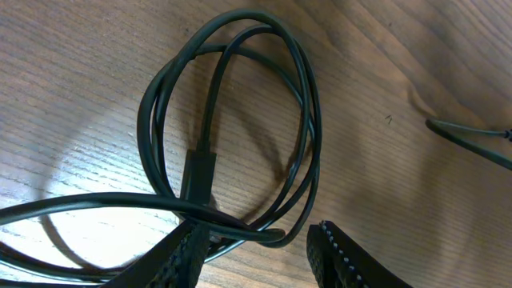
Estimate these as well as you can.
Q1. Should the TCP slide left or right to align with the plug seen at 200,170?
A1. Left.

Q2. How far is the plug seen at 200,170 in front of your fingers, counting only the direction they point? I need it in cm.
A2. 5.6 centimetres.

